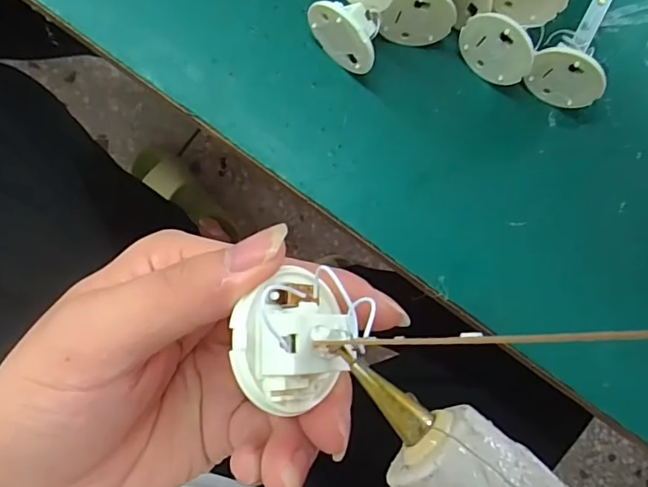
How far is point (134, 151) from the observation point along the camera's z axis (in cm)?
98.4

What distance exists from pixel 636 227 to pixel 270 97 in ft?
0.681

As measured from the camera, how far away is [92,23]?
253 mm

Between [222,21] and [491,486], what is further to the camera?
[222,21]

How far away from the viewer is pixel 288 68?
0.861 ft

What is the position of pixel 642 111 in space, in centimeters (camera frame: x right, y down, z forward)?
(17.8, -7.4, 28.2)

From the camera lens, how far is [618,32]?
285mm

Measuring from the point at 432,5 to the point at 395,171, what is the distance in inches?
3.16

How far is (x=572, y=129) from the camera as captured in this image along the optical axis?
276 mm

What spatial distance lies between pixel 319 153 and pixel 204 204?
768 millimetres

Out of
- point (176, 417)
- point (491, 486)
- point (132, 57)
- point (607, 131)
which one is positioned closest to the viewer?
point (491, 486)

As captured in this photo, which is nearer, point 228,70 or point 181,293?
point 181,293

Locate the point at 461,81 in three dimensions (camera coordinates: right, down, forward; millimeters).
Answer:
(74, -86, 271)

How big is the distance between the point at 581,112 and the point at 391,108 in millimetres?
105

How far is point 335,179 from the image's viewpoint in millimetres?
259

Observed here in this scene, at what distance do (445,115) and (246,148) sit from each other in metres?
0.107

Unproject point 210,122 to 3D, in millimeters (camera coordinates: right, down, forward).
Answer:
(-57, -60, 254)

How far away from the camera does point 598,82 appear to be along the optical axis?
9.70 inches

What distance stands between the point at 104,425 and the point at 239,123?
16.2cm

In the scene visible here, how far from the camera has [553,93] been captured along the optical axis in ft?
0.876

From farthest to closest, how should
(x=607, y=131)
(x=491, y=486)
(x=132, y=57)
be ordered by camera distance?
(x=607, y=131)
(x=132, y=57)
(x=491, y=486)

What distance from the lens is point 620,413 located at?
0.809m

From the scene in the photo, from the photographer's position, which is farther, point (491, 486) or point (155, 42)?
point (155, 42)
